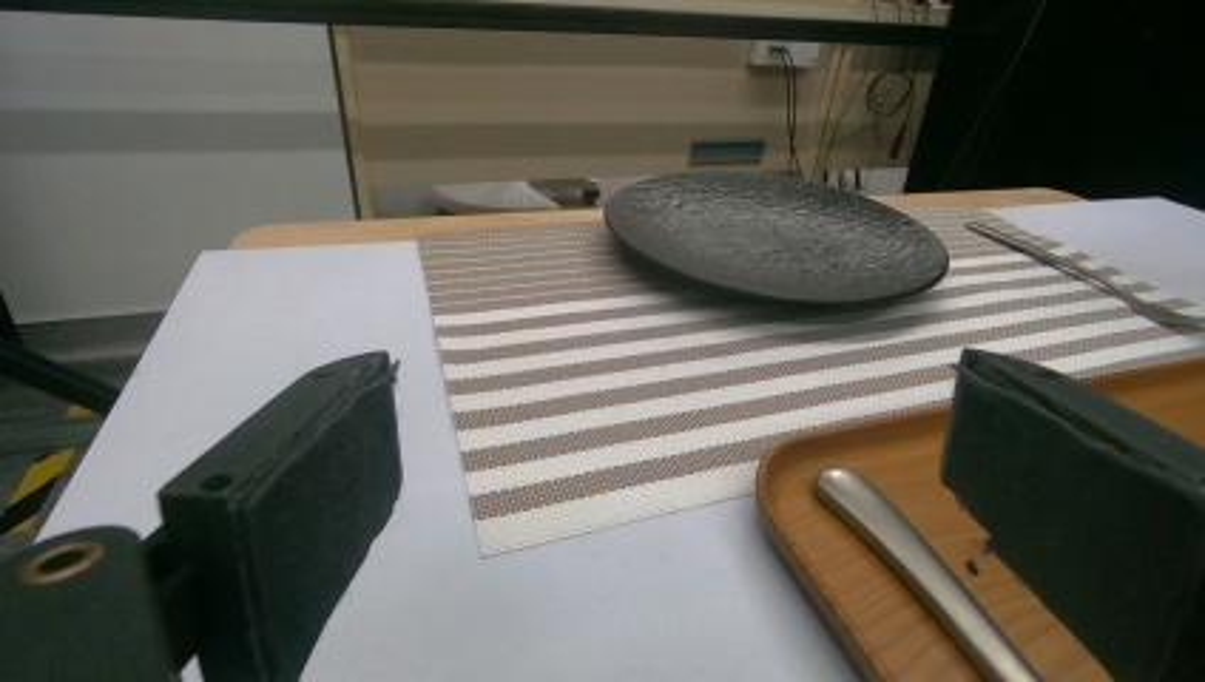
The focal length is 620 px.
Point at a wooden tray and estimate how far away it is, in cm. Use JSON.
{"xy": [893, 637], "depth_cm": 16.7}
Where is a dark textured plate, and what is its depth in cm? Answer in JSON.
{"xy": [780, 237], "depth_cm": 40.3}
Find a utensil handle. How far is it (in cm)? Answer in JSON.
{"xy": [856, 501], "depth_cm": 20.3}
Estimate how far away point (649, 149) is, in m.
1.52
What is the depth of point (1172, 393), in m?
0.28
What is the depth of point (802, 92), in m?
1.55
